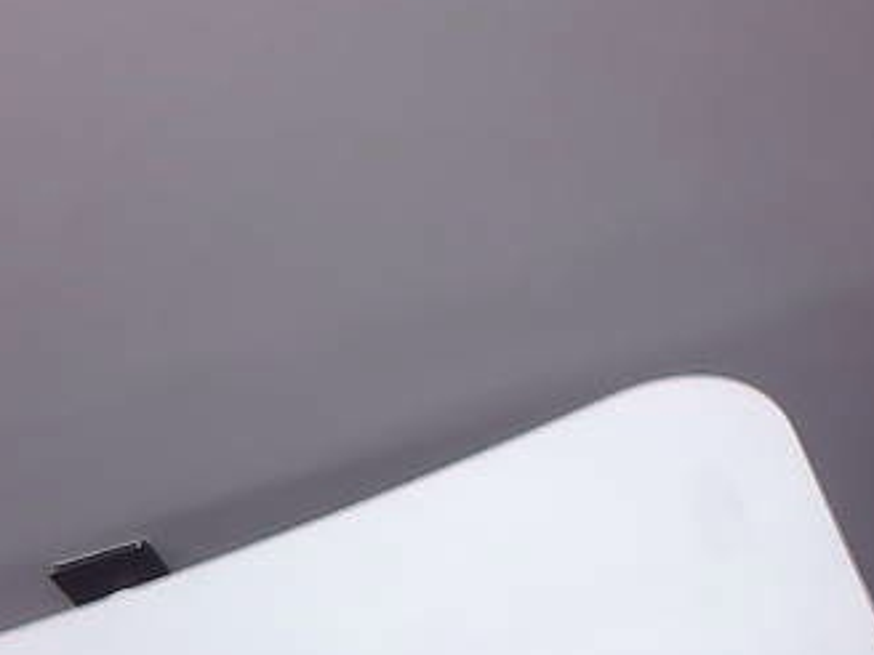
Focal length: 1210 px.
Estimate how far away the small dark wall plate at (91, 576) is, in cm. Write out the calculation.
True span ≈ 9.0 cm
Edge pixels: (60, 588), (159, 555)
Apparent span = √((159 − 60)² + (588 − 555)²) = 104 px
Depth = focal length × true span / apparent span = 1210 × 9.0 / 104 = 104.7 cm
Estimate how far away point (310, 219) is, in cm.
76.8
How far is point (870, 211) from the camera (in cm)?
79.2
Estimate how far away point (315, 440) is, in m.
0.900
